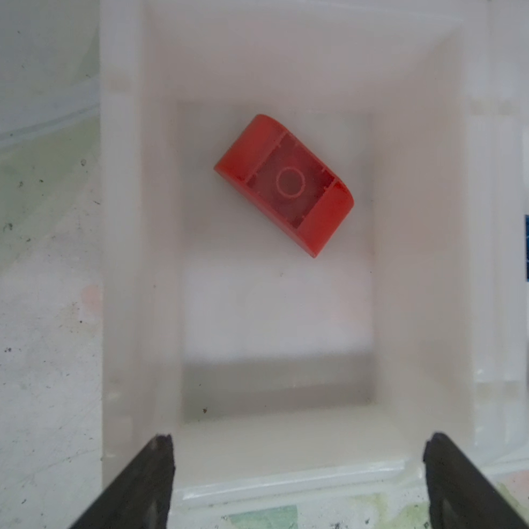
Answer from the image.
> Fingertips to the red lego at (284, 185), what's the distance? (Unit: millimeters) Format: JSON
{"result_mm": 104}
